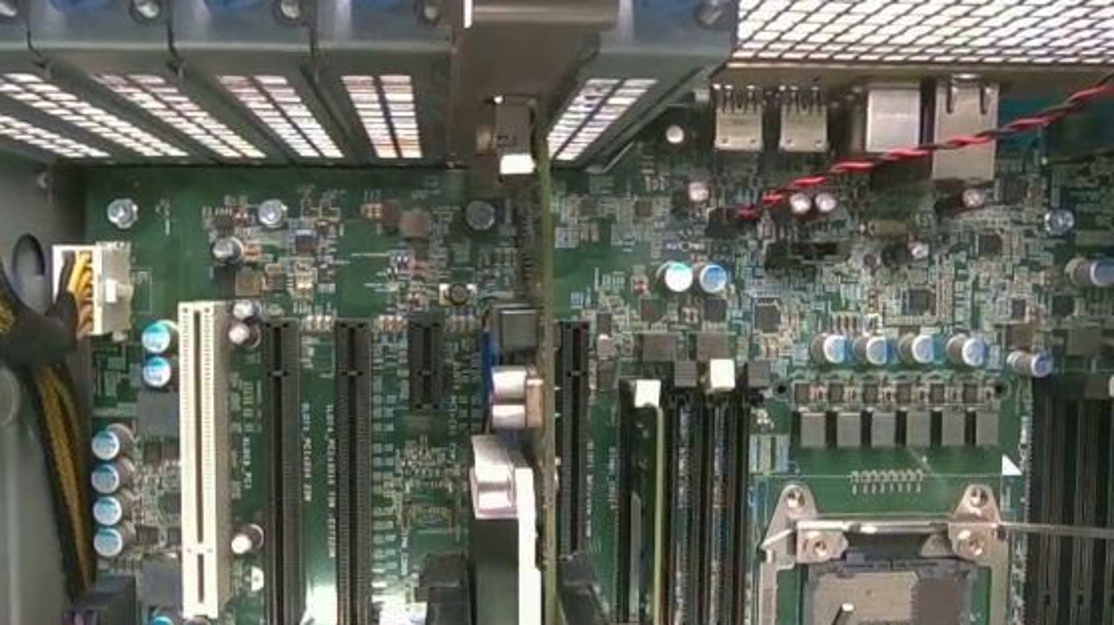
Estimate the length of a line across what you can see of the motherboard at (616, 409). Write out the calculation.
Actual size ≈ 27.6 cm
Edges: (94, 387), (1036, 427)
Apparent size = sqrt((1036 - 94)^2 + (427 - 387)^2) = 943 px
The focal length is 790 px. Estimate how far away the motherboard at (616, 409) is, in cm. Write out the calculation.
Depth = focal length * actual size / apparent size = 790 * 27.6 / 943 = 23.1 cm
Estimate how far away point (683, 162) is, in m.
0.224
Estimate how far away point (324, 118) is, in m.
0.160
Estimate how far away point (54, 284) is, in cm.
19.4
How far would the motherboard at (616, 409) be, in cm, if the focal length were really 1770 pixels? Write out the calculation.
Depth = focal length * actual size / apparent size = 1770 * 27.6 / 943 = 51.8 cm
